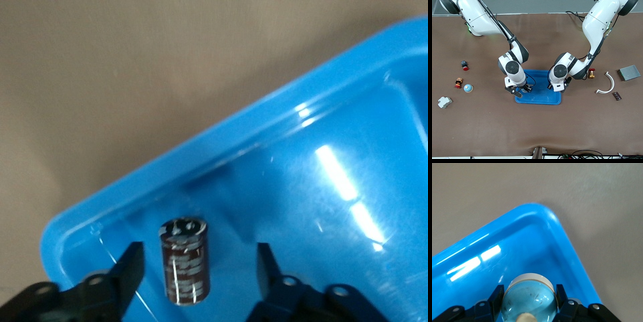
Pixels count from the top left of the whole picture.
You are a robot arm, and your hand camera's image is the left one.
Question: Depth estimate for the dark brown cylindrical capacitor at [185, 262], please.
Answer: Close to 13.5 cm.

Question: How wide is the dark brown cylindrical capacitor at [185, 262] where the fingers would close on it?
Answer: It's about 2.4 cm across.

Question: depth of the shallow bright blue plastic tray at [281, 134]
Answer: About 14.8 cm from the camera.

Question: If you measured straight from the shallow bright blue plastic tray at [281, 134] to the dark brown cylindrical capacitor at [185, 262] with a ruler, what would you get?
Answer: approx 8.7 cm

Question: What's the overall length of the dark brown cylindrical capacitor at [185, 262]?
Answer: Roughly 4.7 cm at its longest.

